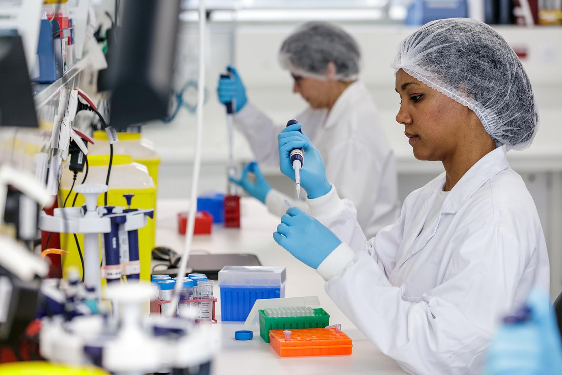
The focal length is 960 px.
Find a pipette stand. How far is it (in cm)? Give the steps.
Location: (89, 227)
Edges: (82, 184), (100, 297)
Size in pixels = sqrt((100 - 82)**2 + (297 - 184)**2) = 114 px
Actual size ~ 22.5 cm
Distance from the camera = focal length * actual size / size in pixels = 960 * 22.5 / 114 = 189.5 cm
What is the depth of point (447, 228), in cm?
214.4
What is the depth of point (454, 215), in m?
2.145
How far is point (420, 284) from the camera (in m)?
2.148
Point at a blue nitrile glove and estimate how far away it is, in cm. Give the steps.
Location: (310, 164)
Edges: (284, 129), (322, 195)
Size in pixels = sqrt((322 - 284)**2 + (195 - 129)**2) = 76 px
Actual size ~ 18.7 cm
Distance from the camera = focal length * actual size / size in pixels = 960 * 18.7 / 76 = 236.2 cm
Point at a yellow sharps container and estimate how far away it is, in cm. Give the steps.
Location: (117, 188)
Edges: (114, 155), (141, 279)
Size in pixels = sqrt((141 - 114)**2 + (279 - 155)**2) = 127 px
Actual size ~ 31.0 cm
Distance from the camera = focal length * actual size / size in pixels = 960 * 31.0 / 127 = 234.3 cm
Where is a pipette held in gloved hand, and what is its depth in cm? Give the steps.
Location: (296, 160)
Edges: (293, 119), (299, 197)
Size in pixels = sqrt((299 - 293)**2 + (197 - 119)**2) = 78 px
Actual size ~ 18.6 cm
Distance from the camera = focal length * actual size / size in pixels = 960 * 18.6 / 78 = 228.9 cm
